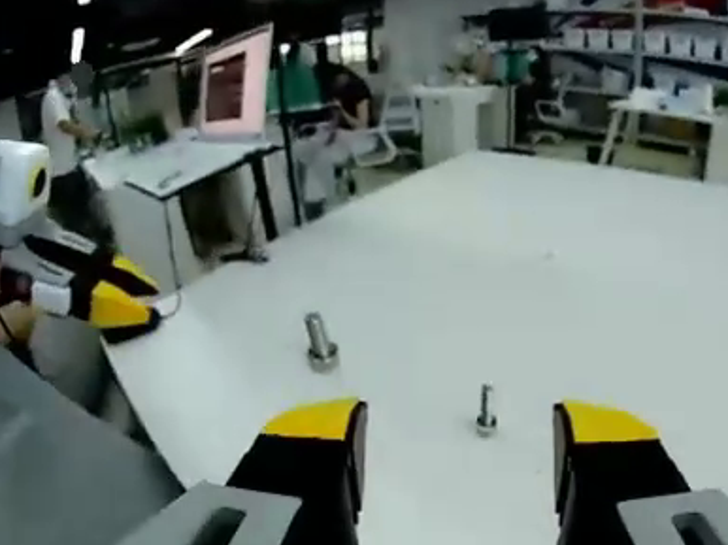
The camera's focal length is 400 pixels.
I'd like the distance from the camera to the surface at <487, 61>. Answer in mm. Around 3878 millimeters.
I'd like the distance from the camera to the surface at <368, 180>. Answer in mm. Around 3148 millimeters.
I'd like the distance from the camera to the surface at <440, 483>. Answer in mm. Around 297 millimeters.
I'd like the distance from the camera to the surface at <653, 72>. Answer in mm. Around 3322 millimeters.
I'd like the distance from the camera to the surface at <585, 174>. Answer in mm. Around 918 millimeters.
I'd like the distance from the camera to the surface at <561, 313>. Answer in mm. Around 456 millimeters.
